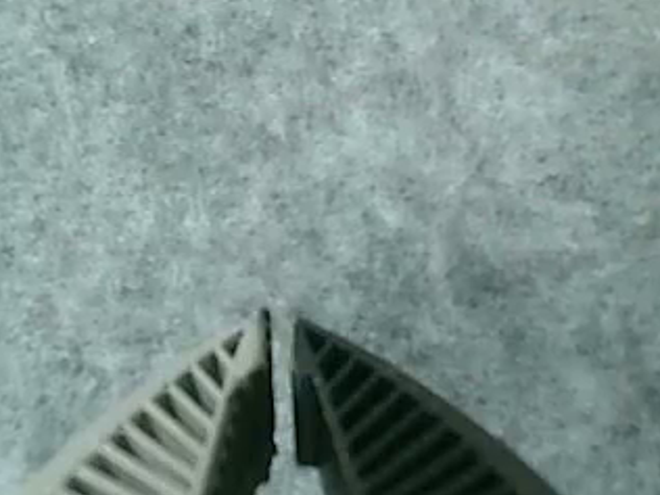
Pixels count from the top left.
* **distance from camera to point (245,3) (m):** 0.156
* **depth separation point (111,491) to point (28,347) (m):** 0.062
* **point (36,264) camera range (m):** 0.158
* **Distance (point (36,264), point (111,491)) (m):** 0.072
